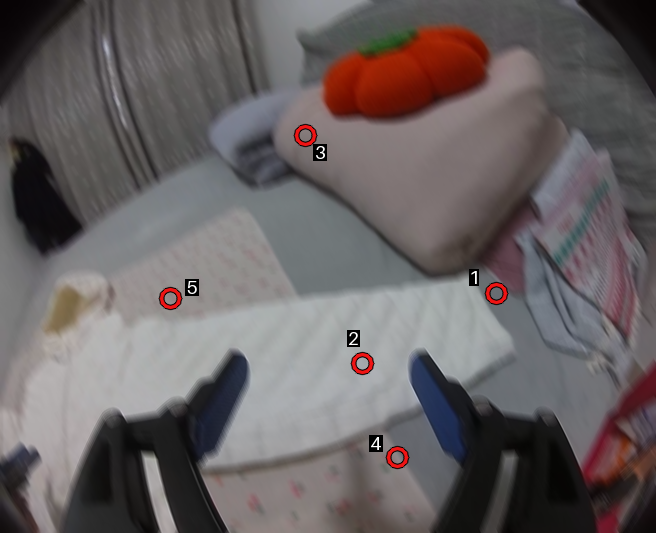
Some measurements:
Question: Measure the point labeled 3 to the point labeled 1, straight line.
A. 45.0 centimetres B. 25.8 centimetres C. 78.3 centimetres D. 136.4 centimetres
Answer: A. 45.0 centimetres

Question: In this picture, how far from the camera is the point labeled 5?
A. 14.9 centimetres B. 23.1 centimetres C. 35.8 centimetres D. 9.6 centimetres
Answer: C. 35.8 centimetres

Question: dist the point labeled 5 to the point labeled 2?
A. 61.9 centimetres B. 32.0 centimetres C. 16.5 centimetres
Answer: B. 32.0 centimetres

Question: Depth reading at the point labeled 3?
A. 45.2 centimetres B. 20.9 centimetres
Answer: A. 45.2 centimetres

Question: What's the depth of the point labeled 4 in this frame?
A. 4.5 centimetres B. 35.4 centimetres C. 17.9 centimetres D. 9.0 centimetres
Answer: C. 17.9 centimetres

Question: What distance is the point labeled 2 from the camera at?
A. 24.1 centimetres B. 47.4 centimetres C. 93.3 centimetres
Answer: A. 24.1 centimetres

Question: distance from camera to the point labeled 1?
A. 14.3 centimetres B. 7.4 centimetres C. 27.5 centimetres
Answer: C. 27.5 centimetres

